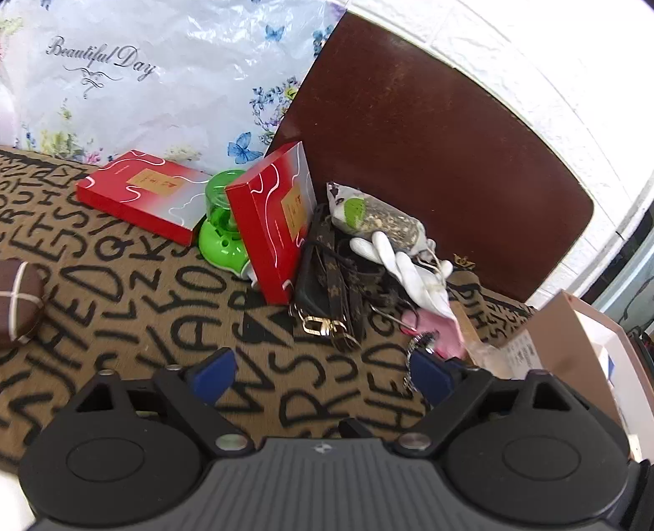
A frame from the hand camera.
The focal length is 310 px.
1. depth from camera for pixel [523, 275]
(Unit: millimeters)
About 448 mm.
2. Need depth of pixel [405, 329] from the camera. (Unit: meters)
About 0.285 m.
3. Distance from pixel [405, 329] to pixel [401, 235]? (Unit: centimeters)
About 9.3 cm.
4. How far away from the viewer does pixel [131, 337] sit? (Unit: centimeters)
About 17.2 cm.
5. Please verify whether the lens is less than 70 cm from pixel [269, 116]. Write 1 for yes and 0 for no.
1
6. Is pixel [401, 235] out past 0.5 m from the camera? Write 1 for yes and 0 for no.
0
